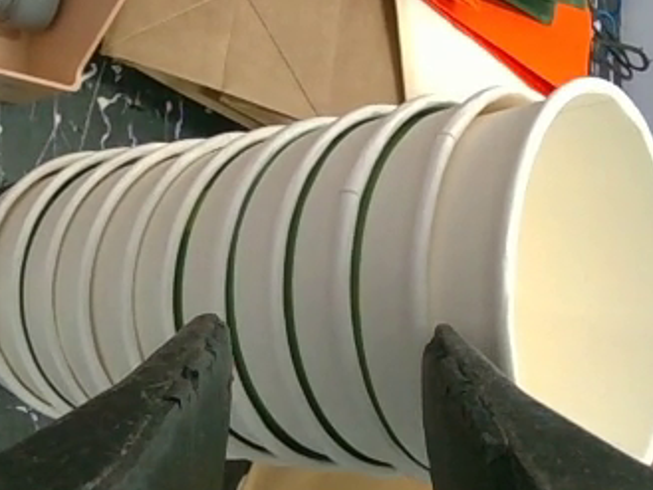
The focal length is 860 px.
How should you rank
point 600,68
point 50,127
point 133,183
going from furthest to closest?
point 600,68
point 50,127
point 133,183

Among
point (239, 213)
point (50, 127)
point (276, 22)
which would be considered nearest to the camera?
point (239, 213)

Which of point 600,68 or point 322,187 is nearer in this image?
point 322,187

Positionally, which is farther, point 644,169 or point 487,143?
point 644,169

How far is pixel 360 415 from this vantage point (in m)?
0.170

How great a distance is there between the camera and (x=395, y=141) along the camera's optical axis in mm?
173

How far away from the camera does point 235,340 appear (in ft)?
0.605

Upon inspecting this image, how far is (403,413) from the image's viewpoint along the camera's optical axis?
0.163m

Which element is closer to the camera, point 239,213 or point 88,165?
point 239,213

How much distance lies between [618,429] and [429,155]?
3.11 inches

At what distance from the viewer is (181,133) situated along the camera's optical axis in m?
0.448

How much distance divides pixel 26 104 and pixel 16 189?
13.2 cm

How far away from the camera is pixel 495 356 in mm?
143

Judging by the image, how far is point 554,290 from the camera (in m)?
0.202

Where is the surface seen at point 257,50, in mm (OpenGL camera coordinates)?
(-34, 96, -423)

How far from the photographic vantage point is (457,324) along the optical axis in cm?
14.8

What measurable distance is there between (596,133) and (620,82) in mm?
785

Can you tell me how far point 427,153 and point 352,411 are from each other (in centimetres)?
5.3

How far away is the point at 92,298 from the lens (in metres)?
0.217

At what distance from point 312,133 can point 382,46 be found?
338 millimetres

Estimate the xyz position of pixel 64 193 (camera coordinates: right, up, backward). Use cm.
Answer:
(-7.3, 1.5, -24.1)

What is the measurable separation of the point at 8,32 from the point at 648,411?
0.978ft

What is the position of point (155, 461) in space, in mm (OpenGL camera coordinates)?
(-17, -22, -88)
